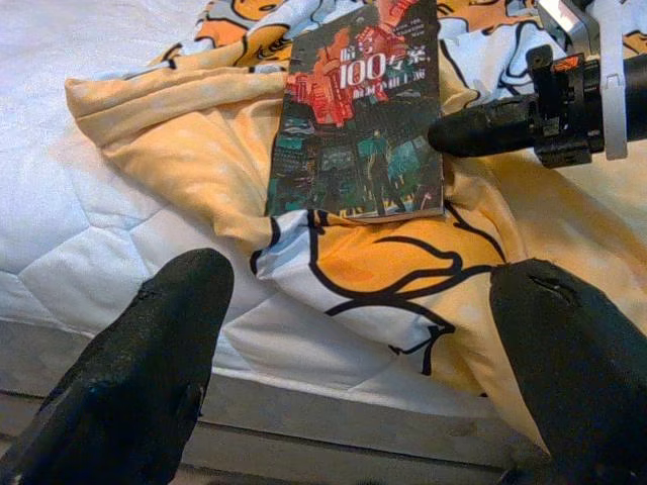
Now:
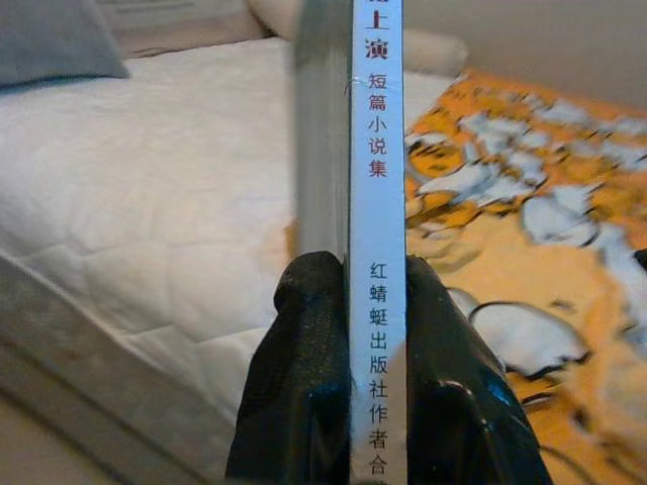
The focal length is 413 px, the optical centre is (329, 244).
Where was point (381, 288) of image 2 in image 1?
out of view
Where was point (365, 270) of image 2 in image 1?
out of view
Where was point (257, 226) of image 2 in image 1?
[53, 122]
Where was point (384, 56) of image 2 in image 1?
moved
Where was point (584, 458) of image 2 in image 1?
[437, 232]
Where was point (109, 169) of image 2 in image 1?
out of view
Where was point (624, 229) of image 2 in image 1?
[468, 18]
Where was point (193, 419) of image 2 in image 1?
[68, 357]
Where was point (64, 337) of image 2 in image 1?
out of view
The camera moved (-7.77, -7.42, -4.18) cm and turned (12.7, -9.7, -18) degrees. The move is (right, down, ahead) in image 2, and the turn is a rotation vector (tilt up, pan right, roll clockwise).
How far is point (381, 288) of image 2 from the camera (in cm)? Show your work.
In image 1: out of view, so can't triangulate
Estimated depth: about 7.0 cm
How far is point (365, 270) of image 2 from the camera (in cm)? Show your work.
In image 1: out of view, so can't triangulate
Estimated depth: about 7.0 cm
